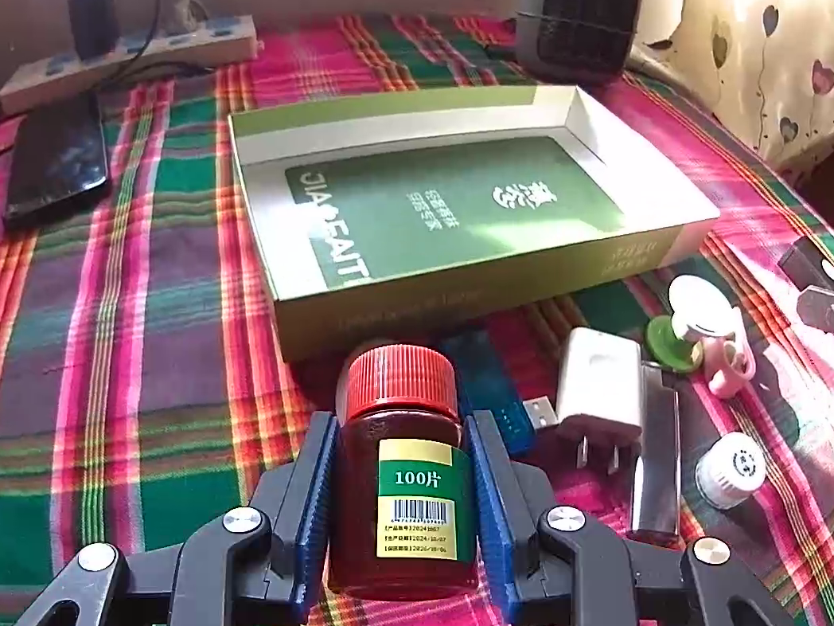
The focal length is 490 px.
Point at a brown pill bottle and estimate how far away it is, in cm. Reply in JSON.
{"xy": [401, 539], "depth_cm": 8.3}
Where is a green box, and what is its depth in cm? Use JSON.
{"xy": [397, 213], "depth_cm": 24.7}
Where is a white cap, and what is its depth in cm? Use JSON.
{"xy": [733, 467], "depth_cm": 14.7}
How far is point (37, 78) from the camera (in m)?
0.322
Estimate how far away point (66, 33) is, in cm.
37.8
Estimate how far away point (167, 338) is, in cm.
18.8
